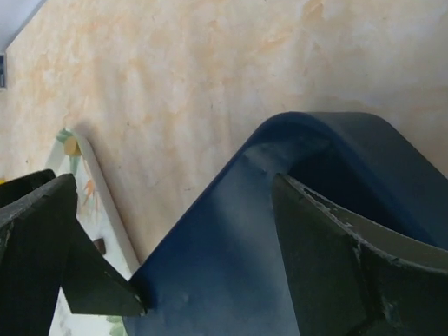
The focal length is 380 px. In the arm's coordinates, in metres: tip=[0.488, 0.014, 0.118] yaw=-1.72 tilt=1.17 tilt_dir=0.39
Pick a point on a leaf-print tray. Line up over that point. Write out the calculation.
Leaf-print tray: at (94, 214)
Where the gripper would land: (233, 177)
Error right in the picture ≈ -0.259 m
Error up in the picture ≈ -0.059 m
Picture right, in the arm's axes = (cos(yaw), sin(yaw)) = (cos(-1.72), sin(-1.72)) = (-0.149, -0.989)
Picture up, in the arm's axes = (-sin(yaw), cos(yaw)) = (0.989, -0.149)
Move = error right × picture right + error up × picture up = -0.259 × (-0.149, -0.989) + (-0.059) × (0.989, -0.149) = (-0.020, 0.265) m
New position = tip + move = (0.488, 0.014) + (-0.020, 0.265) = (0.468, 0.279) m
Distance to move = √((-0.020)² + 0.265²) = 0.266 m
Lined up to begin with (within 0.02 m)? 0.266 ≥ 0.02, so no
